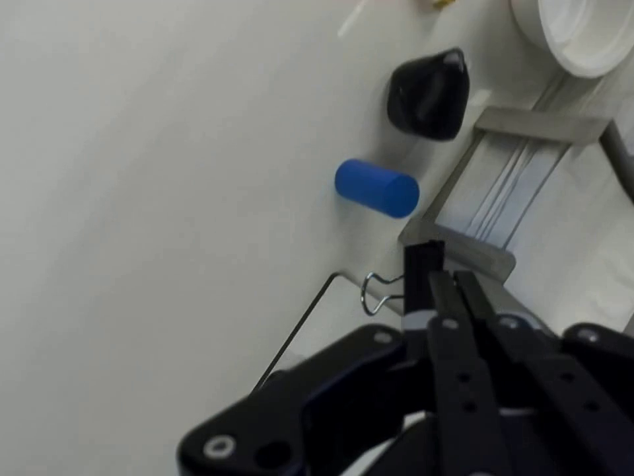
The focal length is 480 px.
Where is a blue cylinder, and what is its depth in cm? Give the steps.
Pixel: (382, 189)
Edges: (370, 207), (383, 168)
Apparent size = √((383 - 370)² + (207 - 168)²) = 41 px
Physical size ≈ 2.7 cm
Distance from the camera = focal length × physical size / apparent size = 480 × 2.7 / 41 = 31.6 cm
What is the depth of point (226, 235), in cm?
31.3
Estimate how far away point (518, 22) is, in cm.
39.1
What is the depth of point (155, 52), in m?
0.259
